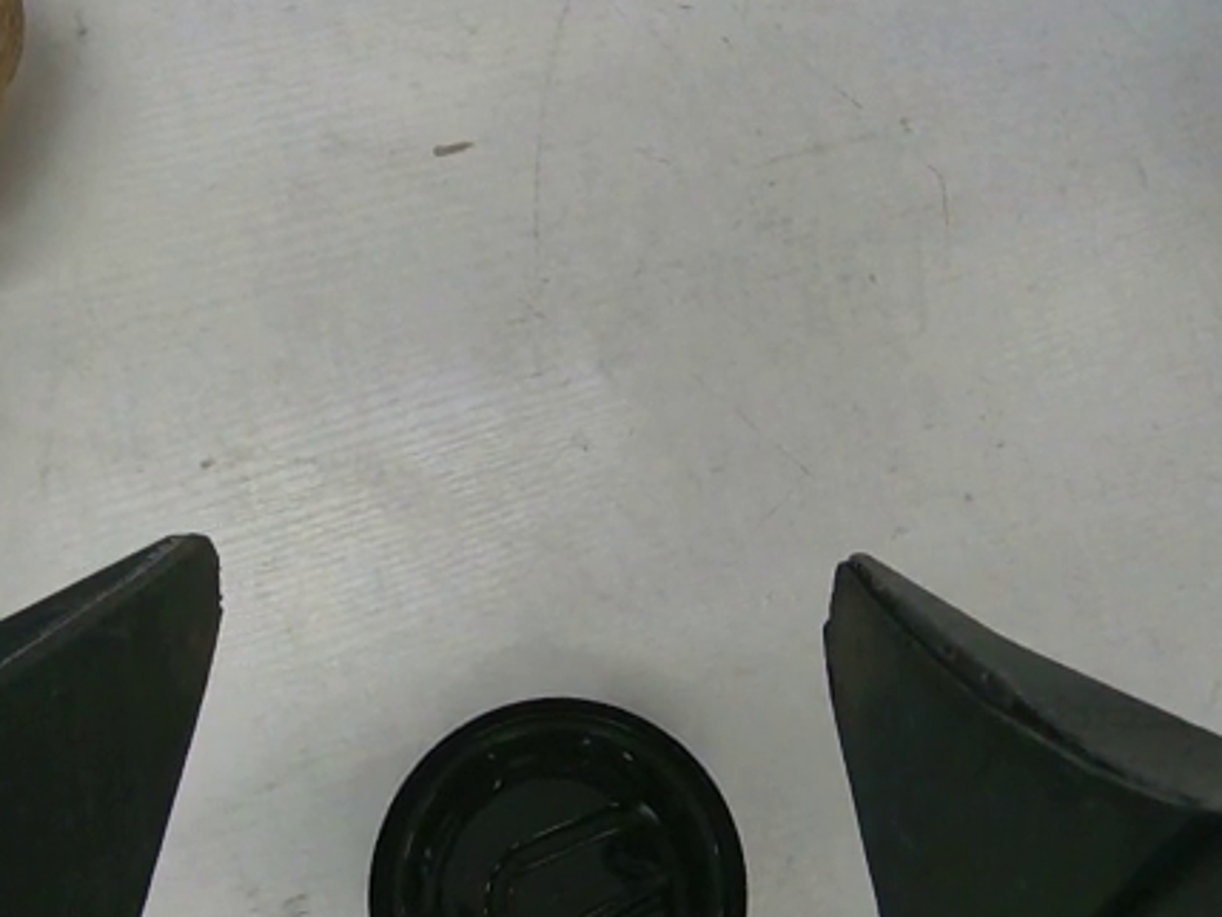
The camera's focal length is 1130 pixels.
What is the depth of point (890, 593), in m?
0.12
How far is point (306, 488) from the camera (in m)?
0.33
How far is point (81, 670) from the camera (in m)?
0.11
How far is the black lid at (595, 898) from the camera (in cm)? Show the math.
Real size: about 9.0 cm
Endpoints: (371, 898), (744, 898)
Size in pixels = 744 - 371 = 373 px
Distance = focal length * real size / size in pixels = 1130 * 9.0 / 373 = 27.3 cm
